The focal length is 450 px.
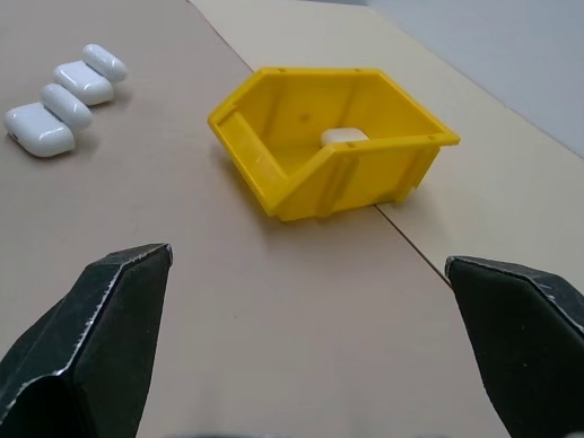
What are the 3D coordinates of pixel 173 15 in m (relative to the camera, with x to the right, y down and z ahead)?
(-0.154, -0.266, 0.581)

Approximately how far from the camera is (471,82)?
2.311 ft

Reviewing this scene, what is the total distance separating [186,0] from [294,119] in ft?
1.20

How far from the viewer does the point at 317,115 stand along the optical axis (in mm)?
413

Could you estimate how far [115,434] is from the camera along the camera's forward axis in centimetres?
6.5

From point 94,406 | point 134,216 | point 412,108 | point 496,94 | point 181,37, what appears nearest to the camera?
point 94,406

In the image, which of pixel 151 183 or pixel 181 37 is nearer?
pixel 151 183

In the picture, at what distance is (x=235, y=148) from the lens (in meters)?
0.34

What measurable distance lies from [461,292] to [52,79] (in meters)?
0.41

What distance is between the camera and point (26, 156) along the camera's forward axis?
309 mm

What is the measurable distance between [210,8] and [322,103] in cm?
33.4

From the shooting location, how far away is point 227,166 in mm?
363

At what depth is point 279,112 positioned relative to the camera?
15.10 inches

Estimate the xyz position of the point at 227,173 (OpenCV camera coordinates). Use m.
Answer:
(-0.051, -0.037, 0.357)

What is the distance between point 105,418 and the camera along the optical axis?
0.06m

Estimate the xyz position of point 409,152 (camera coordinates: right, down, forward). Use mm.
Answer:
(91, -51, 349)

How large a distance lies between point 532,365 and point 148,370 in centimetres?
6.7

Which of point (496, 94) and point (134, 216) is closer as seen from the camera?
point (134, 216)

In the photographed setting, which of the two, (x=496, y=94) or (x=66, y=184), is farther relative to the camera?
(x=496, y=94)

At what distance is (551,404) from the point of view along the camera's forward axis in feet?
0.22

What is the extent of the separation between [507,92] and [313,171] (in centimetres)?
50.2

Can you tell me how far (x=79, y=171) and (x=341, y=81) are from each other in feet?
0.77

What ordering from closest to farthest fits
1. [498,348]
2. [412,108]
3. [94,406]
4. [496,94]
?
[94,406]
[498,348]
[412,108]
[496,94]
